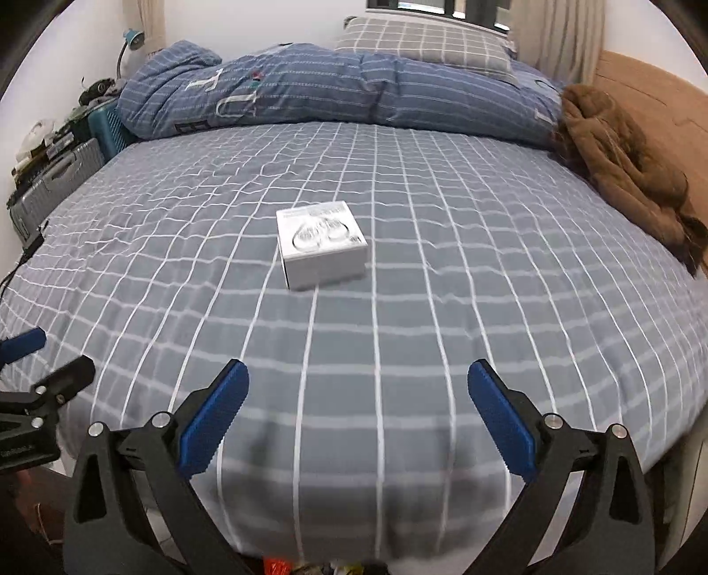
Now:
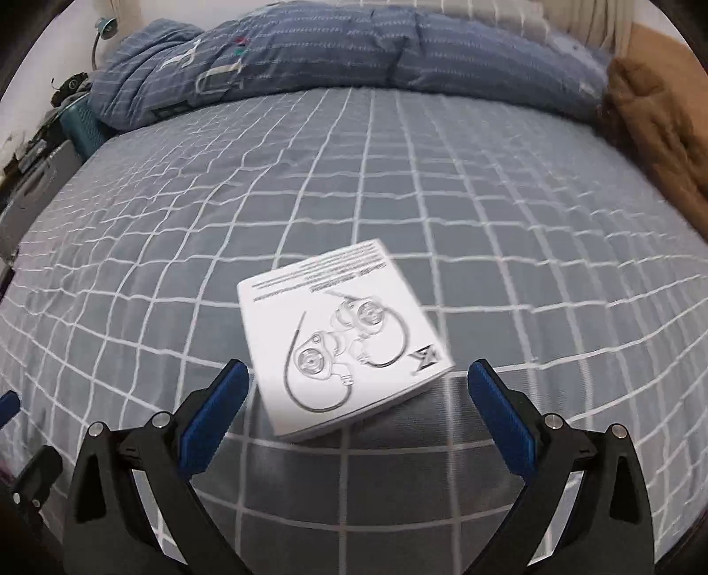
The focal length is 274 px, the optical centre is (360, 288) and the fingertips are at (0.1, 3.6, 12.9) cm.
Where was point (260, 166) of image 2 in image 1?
[274, 174]
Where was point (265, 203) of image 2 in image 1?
[280, 193]
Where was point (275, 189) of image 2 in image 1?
[285, 186]
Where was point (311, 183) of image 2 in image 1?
[308, 184]
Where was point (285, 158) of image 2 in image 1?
[291, 170]
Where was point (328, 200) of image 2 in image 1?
[318, 193]
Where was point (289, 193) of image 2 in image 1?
[294, 188]
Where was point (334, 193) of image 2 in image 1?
[321, 190]
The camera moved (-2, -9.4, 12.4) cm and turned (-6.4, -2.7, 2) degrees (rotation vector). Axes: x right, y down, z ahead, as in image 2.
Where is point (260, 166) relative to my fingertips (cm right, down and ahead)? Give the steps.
Same point in image 1: (274, 174)
Lens distortion: too large to triangulate
Depth: about 26.0 cm
Right of the camera: about -10.8 cm
Down from the camera: about -13.1 cm
From the fingertips = (right, down, depth) - fingertips = (-10.8, -13.1, 26.0) - (0.1, 3.6, 12.9) = (-10.9, -16.7, 13.1) cm
Is that point where the fingertips would close? no
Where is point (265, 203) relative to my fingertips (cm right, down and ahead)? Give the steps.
Same point in image 1: (280, 193)
Lens distortion: too large to triangulate
Depth: about 21.2 cm
Right of the camera: about -8.0 cm
Down from the camera: about -7.2 cm
From the fingertips = (right, down, depth) - fingertips = (-8.0, -7.2, 21.2) - (0.1, 3.6, 12.9) = (-8.1, -10.8, 8.3) cm
Is that point where the fingertips would close? no
